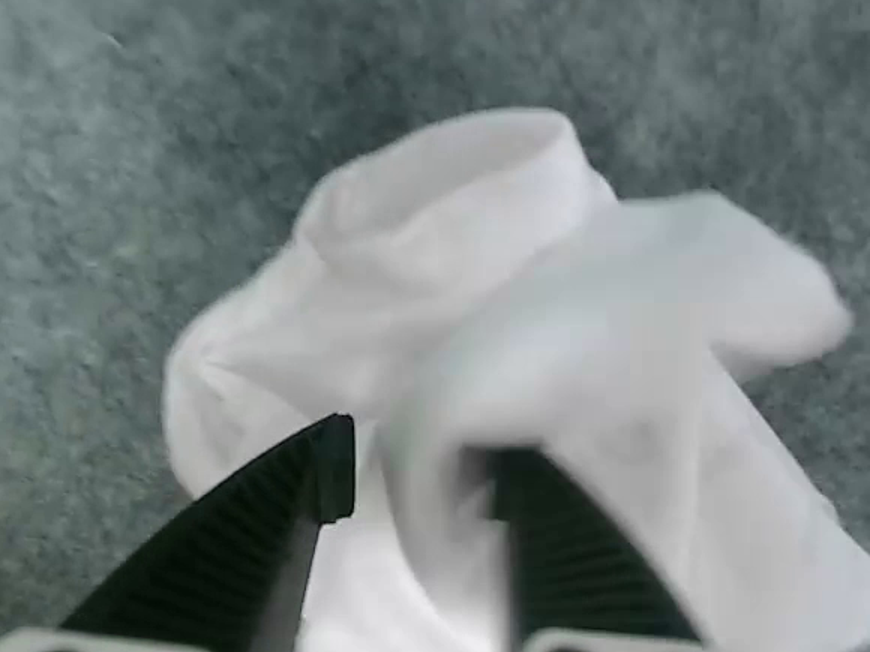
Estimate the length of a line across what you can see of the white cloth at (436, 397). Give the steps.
Real size ≈ 13.4 cm
Edge pixels: (165, 397), (746, 397)
Apparent size = 746 - 165 = 581 px
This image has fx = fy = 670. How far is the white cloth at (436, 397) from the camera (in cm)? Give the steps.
Depth = focal length · real size / apparent size = 670 · 13.4 / 581 = 15.5 cm
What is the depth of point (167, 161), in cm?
14.9
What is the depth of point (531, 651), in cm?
7.3
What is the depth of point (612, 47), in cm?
14.3
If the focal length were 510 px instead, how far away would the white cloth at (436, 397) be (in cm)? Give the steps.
Depth = focal length · real size / apparent size = 510 · 13.4 / 581 = 11.8 cm
